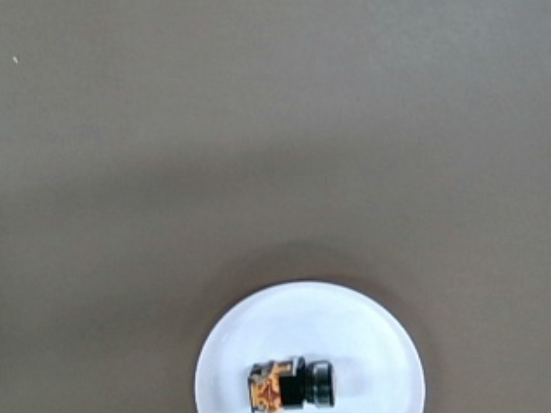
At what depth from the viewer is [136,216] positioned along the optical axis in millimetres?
545

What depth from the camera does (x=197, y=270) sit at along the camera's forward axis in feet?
1.800

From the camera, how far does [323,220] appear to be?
532mm

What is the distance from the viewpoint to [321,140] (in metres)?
0.521

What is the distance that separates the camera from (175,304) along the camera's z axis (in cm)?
55.5

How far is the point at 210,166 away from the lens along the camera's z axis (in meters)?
0.532

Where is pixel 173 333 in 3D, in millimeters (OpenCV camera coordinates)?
(-83, 105, 560)

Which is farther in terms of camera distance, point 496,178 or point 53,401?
point 53,401

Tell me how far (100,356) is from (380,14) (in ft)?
1.169

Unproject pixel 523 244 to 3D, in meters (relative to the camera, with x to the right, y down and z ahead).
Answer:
(0.196, 0.030, 0.521)

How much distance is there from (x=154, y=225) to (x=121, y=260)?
0.133ft

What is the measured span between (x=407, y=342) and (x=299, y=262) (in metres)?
0.107

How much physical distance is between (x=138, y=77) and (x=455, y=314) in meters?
0.312

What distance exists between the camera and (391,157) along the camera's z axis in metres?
0.519

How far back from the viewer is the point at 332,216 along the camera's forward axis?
531 millimetres

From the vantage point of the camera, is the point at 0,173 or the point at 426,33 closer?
the point at 426,33

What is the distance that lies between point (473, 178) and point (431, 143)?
0.140ft

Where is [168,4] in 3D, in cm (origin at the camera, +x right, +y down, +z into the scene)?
(-8.1, -15.3, 51.3)

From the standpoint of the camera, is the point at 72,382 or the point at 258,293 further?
the point at 72,382

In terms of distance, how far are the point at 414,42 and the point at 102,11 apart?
238 mm

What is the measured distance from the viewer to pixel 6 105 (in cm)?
53.8

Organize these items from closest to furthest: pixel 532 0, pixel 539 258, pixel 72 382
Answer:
1. pixel 532 0
2. pixel 539 258
3. pixel 72 382

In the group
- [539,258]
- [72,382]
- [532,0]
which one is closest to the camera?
[532,0]
